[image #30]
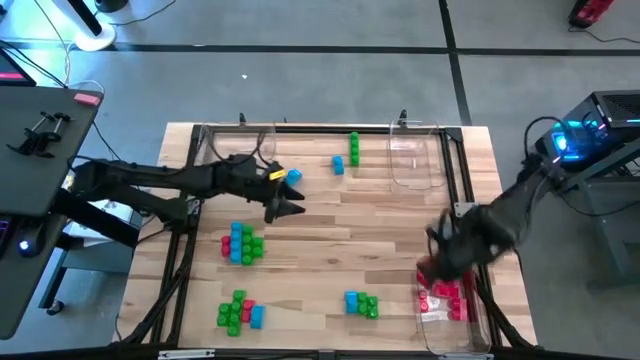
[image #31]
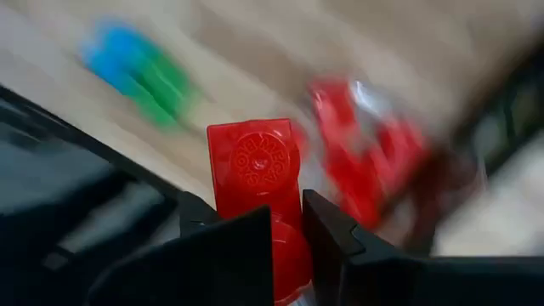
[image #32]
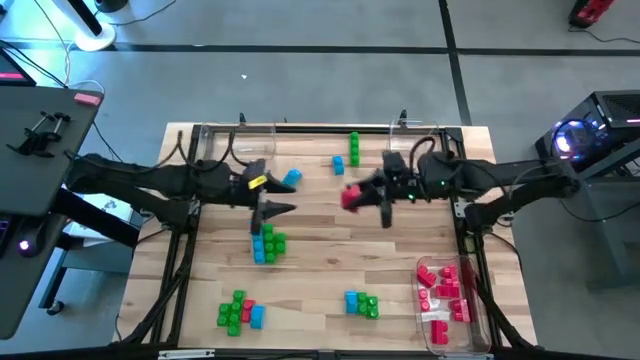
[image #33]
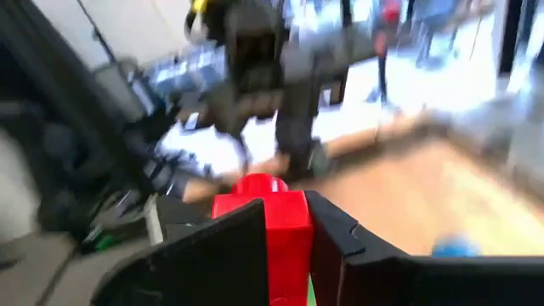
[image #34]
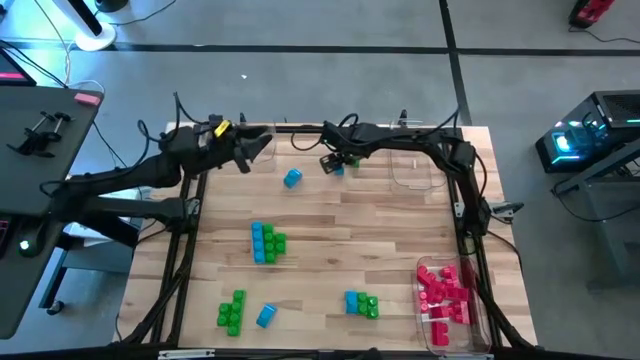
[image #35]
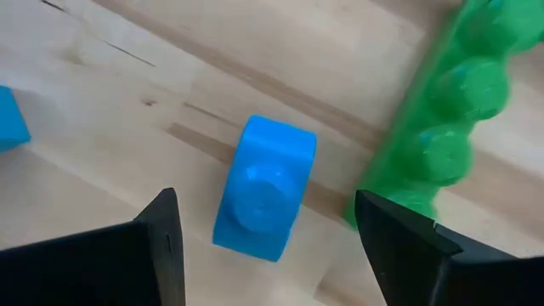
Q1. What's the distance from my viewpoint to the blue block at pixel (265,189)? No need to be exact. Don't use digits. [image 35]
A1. one hundred three millimetres

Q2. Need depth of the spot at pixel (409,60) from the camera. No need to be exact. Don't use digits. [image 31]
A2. two hundred eighty-four millimetres

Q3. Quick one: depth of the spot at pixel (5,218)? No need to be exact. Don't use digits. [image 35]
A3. one hundred forty-eight millimetres

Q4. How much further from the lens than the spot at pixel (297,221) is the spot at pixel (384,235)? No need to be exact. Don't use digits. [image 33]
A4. four hundred twenty-four millimetres

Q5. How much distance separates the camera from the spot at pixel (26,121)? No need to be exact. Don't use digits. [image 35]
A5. one hundred forty-seven millimetres

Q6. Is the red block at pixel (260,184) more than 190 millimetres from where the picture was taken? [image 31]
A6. no

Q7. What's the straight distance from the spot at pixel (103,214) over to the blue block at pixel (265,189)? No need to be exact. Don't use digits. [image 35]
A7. one hundred three millimetres

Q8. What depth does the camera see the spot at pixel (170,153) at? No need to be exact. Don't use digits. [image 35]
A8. one hundred forty-eight millimetres

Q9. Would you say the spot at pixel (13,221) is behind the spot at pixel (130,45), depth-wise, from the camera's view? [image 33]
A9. no

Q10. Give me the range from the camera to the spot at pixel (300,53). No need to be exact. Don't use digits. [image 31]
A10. two hundred ninety-five millimetres

